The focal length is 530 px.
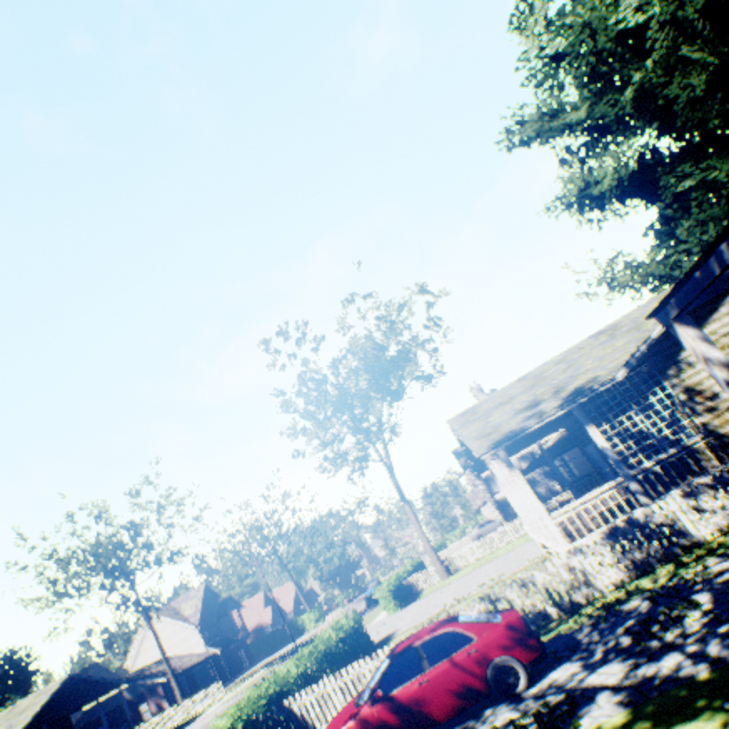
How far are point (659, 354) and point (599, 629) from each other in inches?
341

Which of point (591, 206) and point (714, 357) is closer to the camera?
point (714, 357)

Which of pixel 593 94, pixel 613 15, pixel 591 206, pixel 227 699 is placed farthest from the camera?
pixel 591 206

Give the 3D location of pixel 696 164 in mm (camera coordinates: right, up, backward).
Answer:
(26135, 15851, -47772)

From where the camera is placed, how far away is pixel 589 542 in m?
14.1

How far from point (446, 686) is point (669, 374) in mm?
11264

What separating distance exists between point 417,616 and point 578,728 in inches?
846

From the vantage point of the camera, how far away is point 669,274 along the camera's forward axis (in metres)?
51.5

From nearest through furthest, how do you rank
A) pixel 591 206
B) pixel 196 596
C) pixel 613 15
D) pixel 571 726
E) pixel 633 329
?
pixel 571 726, pixel 633 329, pixel 613 15, pixel 591 206, pixel 196 596

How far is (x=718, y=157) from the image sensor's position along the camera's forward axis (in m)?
43.3

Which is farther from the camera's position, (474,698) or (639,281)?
(639,281)

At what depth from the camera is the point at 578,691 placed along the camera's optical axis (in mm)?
8978

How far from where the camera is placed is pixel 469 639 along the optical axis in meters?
10.5

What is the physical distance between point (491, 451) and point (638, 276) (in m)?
43.4

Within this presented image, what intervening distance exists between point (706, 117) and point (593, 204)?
13.2 m

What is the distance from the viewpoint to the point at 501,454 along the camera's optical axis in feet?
55.4

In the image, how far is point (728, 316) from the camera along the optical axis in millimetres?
16778

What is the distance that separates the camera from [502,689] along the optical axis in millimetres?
10073

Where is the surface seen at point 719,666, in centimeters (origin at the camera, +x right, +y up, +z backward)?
(466, -406, -759)

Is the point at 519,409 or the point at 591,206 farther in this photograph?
the point at 591,206

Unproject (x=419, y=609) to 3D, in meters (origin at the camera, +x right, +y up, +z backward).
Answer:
(2.91, -13.89, -29.97)

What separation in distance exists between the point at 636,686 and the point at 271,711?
32.7ft

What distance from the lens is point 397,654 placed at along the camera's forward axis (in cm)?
1055
